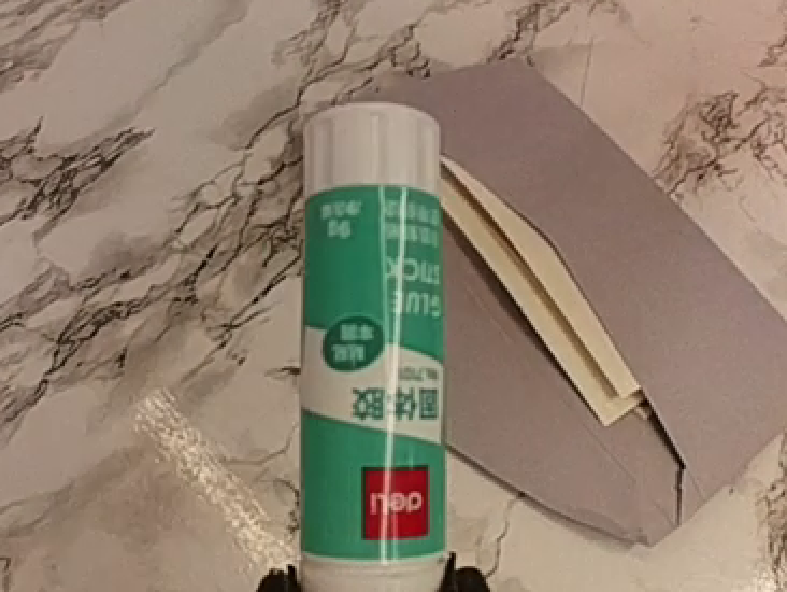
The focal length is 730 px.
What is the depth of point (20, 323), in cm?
25.5
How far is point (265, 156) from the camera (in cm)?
31.3
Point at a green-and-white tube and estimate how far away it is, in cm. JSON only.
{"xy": [375, 513], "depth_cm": 8.4}
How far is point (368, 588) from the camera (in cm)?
8.1
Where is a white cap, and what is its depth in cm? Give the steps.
Pixel: (360, 143)
Edges: (303, 149), (436, 146)
Apparent size = √((436 − 303)² + (149 − 146)²) = 133 px
True size ≈ 1.9 cm
Depth = focal length × true size / apparent size = 730 × 1.9 / 133 = 10.4 cm
